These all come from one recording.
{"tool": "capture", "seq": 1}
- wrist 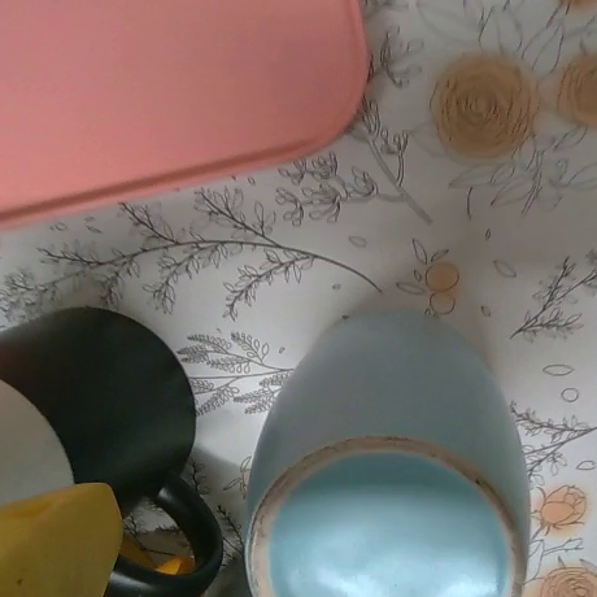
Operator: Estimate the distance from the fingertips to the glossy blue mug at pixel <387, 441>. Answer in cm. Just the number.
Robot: 1.2
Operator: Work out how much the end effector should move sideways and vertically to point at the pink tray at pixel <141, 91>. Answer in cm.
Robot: 8.6 left, then 6.7 up
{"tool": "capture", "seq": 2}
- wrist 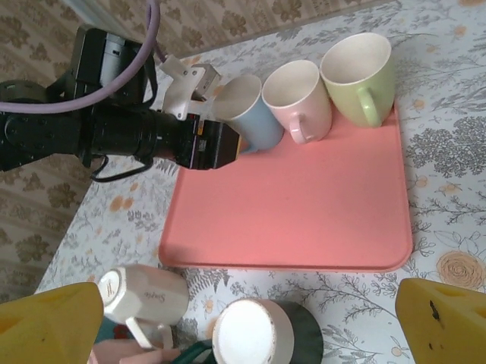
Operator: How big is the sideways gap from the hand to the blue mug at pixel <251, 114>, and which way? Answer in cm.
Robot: 1.0 right
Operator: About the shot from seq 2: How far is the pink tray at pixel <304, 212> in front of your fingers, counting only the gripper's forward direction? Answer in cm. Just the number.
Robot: 27.9
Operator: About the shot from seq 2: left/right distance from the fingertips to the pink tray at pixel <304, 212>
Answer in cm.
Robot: 8.1 right
